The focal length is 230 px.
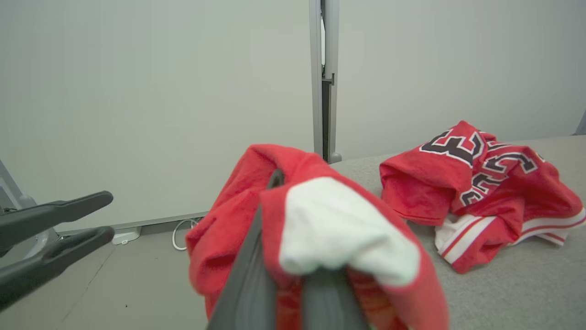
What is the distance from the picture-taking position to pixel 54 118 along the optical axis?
0.602 m

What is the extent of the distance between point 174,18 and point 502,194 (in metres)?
0.722

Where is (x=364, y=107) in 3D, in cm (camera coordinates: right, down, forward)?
(23.6, -18.1, 71.8)

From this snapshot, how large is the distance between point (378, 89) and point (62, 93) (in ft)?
2.947

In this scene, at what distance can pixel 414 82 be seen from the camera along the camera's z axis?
2.287 ft

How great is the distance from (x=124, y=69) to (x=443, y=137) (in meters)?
0.728

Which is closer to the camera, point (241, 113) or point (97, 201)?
point (97, 201)

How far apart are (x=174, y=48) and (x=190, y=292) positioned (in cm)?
66.2

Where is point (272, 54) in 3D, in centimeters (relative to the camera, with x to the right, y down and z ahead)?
(-5.1, -30.1, 61.2)

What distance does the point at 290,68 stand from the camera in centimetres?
63.5

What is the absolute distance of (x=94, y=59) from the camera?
1.820ft

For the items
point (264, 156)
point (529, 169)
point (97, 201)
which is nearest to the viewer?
point (264, 156)

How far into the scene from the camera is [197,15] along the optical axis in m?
0.547

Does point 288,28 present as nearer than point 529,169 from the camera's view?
No

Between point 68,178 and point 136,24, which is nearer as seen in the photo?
point 136,24

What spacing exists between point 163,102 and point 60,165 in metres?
0.394

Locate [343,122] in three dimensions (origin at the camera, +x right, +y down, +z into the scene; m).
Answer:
(0.173, -0.136, 0.735)

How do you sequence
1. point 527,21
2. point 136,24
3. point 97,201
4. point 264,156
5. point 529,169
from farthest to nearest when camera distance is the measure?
point 527,21, point 136,24, point 529,169, point 97,201, point 264,156

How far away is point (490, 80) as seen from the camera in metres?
0.722

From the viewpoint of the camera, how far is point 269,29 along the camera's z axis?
0.583 m

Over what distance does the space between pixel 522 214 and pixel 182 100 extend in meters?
0.724

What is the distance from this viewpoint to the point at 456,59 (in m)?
0.677

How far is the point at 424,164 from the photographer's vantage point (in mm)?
255
